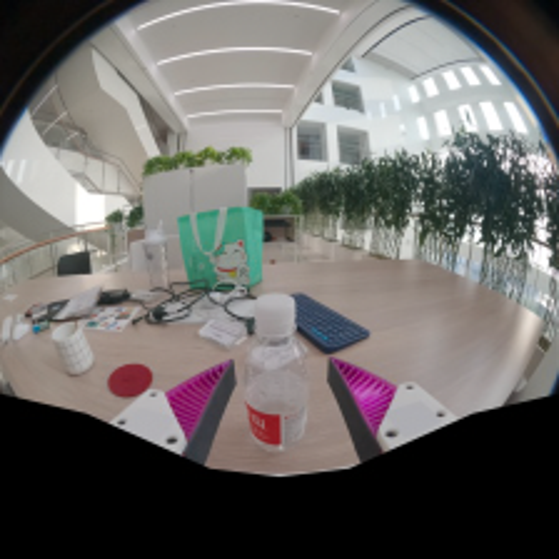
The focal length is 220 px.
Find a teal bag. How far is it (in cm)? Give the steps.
Location: (223, 243)
Edge pixels: (219, 208), (219, 280)
Apparent size = 280 - 208 = 72 px
Physical size ≈ 21.8 cm
Depth = focal length × physical size / apparent size = 220 × 21.8 / 72 = 66.6 cm
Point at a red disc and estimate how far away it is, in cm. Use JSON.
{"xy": [128, 380], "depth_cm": 25.9}
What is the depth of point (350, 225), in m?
3.716
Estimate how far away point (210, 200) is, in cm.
275.2
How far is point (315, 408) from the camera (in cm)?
24.7
